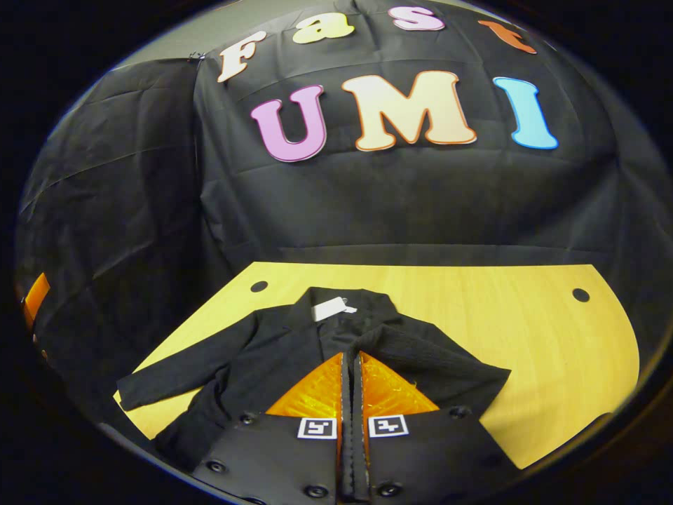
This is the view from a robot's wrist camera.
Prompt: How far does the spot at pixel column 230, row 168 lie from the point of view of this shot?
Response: ~85.5 cm

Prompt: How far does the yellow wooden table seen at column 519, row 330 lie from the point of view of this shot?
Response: ~28.7 cm

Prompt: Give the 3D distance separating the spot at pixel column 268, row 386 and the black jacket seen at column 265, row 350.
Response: ~9.5 cm

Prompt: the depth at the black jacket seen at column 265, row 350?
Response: ~38.0 cm

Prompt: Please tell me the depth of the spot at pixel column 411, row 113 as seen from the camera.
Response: ~53.4 cm

